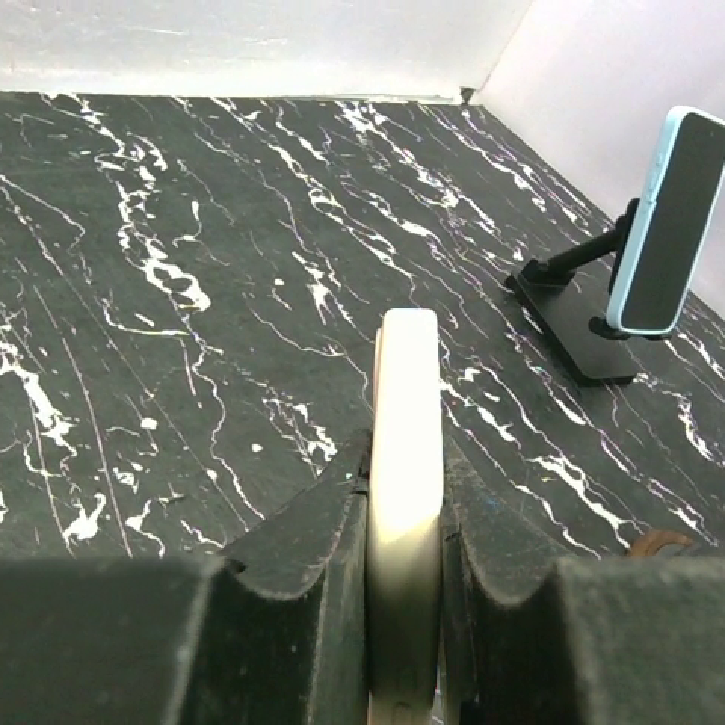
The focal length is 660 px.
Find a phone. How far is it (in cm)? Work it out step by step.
Location: (654, 265)
Opposite edges: (633, 335), (702, 111)
Size in the image = sqrt((702 - 633)^2 + (335 - 111)^2) = 234 px
Actual size ≈ 15.2 cm
Distance from the camera = focal length * actual size / size in the image = 660 * 15.2 / 234 = 42.9 cm
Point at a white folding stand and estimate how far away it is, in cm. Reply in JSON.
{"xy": [405, 472], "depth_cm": 10.6}
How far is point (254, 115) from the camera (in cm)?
52.2
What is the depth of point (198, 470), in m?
0.284
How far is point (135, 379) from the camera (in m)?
0.301
